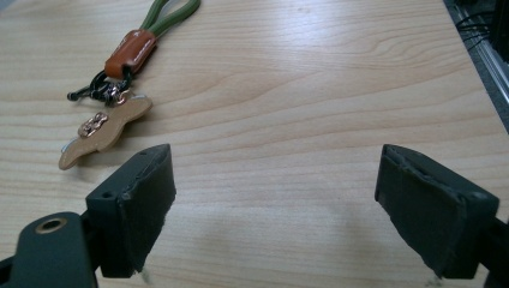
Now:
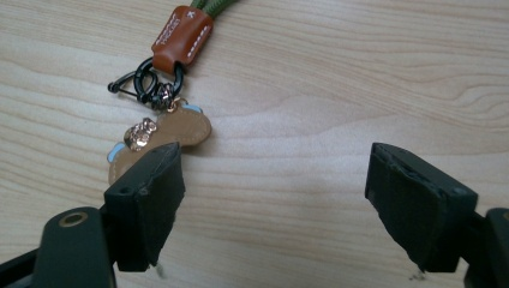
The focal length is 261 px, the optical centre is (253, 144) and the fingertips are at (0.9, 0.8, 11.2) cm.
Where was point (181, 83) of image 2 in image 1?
[130, 82]
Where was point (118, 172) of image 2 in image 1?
[68, 159]
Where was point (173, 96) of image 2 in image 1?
[121, 90]
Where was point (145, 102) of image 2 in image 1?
[99, 102]
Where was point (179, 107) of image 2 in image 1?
[128, 99]
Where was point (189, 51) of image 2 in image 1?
[135, 57]
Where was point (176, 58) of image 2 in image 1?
[123, 62]
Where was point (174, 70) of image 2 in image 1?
[123, 73]
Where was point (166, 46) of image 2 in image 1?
[116, 58]
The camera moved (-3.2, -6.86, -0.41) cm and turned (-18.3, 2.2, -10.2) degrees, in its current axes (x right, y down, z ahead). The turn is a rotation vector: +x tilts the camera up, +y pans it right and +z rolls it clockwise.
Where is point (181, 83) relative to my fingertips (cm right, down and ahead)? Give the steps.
Same point in image 1: (130, 82)
Lens distortion: small
With the camera's turn undone = (130, 82) rotated by (18.3, -2.2, 10.2) degrees = (120, -47)
Parallax in y = -47 - 83 = -130 px
Pixels from centre = -47 - 144 = -191 px
Depth = (focal length · move down - pixels from centre · move ahead) / parallax = (261 · (-6.86) - (-191) · (-0.41)) / (-130) = (-1790.46 - 78.31) / (-130) = -1868.77 / (-130) = 14.4 cm
Right of the camera = (x - centre x) · depth / focal length = (181 - 253) · 14.4 / 261 = -4.0 cm
Down from the camera = (y - centre y) · depth / focal length = (83 - 144) · 14.4 / 261 = -3.4 cm
Offset = (right, down, depth) - fingertips = (-4.0, -3.4, 14.4) - (0.9, 0.8, 11.2) = (-4.9, -4.2, 3.2) cm
Would closing now pinch that exact spot? no
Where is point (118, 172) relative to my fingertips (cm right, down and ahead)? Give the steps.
Same point in image 1: (68, 159)
Lens distortion: small
With the camera's turn undone = (68, 159) rotated by (18.3, -2.2, 10.2) degrees = (50, 36)
Parallax in y = 36 - 172 = -136 px
Pixels from centre = 36 - 144 = -108 px
Depth = (focal length · move down - pixels from centre · move ahead) / parallax = (261 · (-6.86) - (-108) · (-0.41)) / (-136) = (-1790.46 - 44.28) / (-136) = -1834.74 / (-136) = 13.5 cm
Right of the camera = (x - centre x) · depth / focal length = (118 - 253) · 13.5 / 261 = -7.0 cm
Down from the camera = (y - centre y) · depth / focal length = (172 - 144) · 13.5 / 261 = 1.4 cm
Offset = (right, down, depth) - fingertips = (-7.0, 1.4, 13.5) - (0.9, 0.8, 11.2) = (-7.9, 0.6, 2.3) cm
Would closing now pinch that exact spot? no
